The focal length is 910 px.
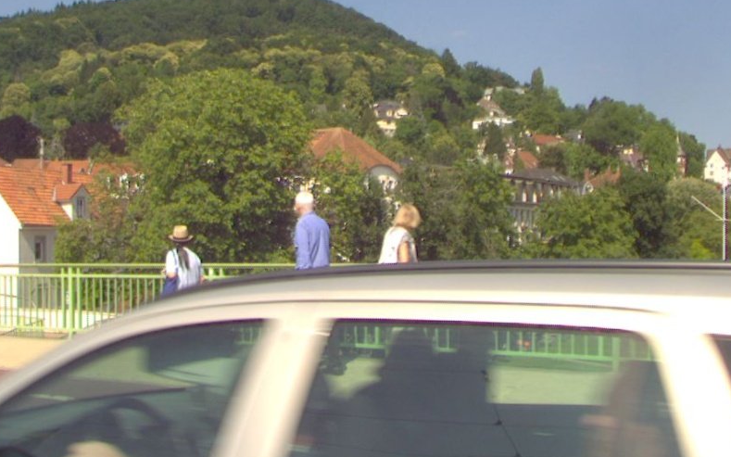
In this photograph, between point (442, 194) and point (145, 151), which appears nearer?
point (145, 151)

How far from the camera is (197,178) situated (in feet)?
120

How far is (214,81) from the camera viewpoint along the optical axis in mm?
38897

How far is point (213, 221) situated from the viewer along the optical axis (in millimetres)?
34501

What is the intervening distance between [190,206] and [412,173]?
26.1 metres

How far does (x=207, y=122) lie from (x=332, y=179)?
861 centimetres

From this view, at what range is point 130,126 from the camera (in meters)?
41.6

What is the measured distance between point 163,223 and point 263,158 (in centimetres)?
479

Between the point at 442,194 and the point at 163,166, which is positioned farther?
the point at 442,194

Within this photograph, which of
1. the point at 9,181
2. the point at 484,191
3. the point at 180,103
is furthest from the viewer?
the point at 484,191

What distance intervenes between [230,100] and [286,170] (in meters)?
4.76

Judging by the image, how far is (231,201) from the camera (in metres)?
36.1

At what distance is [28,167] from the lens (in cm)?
5923

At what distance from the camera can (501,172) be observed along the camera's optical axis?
2651 inches

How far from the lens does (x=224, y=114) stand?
1421 inches

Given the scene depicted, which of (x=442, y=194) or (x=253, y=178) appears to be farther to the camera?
(x=442, y=194)

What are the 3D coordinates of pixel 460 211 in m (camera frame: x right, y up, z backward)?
(6.63, 1.12, -67.11)

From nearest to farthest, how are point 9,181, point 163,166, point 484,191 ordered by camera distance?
point 163,166, point 9,181, point 484,191

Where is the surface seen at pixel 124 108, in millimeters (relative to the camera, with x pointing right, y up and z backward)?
(-11368, 5442, -41926)

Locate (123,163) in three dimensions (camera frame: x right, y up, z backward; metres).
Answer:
(-10.31, 2.67, -37.83)

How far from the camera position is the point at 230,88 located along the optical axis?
37946mm

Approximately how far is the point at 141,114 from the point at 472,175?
2359 cm

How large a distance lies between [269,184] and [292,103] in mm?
6910
